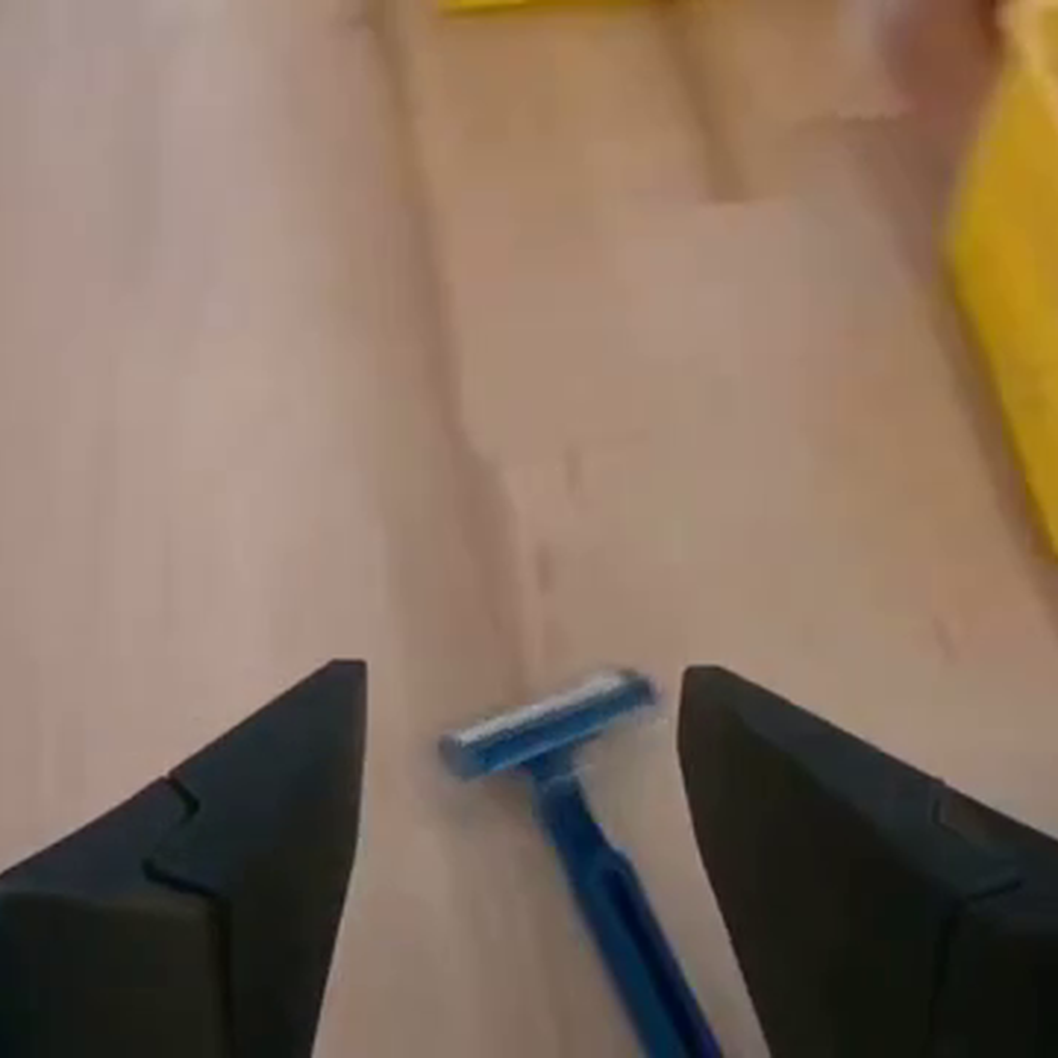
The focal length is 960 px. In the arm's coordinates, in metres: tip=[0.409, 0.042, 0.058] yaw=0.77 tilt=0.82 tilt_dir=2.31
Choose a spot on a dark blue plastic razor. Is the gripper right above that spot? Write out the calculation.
Dark blue plastic razor: at (574, 783)
Where the gripper would land: (498, 809)
Gap right in the picture ~ 0.013 m
Gap up in the picture ~ 0.004 m
Picture right, in the arm's axes = (cos(yaw), sin(yaw)) = (cos(0.77), sin(0.77)) = (0.718, 0.696)
Picture up, in the arm's axes = (-sin(yaw), cos(yaw)) = (-0.696, 0.718)
Move = gap right * picture right + gap up * picture up = 0.013 * (0.718, 0.696) + 0.004 * (-0.696, 0.718) = (0.007, 0.012) m
New position = tip + move = (0.409, 0.042) + (0.007, 0.012) = (0.416, 0.054) m
Distance to move = sqrt(0.007**2 + 0.012**2) = 0.014 m
Lined up (within 0.02 m)? 0.014 < 0.02, so yes
